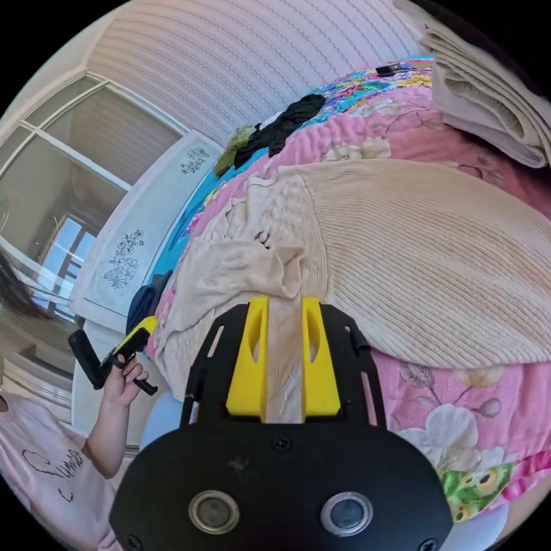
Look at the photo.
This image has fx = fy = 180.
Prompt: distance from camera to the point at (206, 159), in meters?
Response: 1.847 meters

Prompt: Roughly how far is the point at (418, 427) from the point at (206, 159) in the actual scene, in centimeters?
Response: 246.5 centimeters

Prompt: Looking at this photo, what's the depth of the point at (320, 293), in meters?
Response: 0.246 meters

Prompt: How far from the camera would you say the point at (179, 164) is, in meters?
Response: 1.627 meters

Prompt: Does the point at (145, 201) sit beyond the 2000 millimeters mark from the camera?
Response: no

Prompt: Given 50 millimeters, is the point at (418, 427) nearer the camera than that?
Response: no

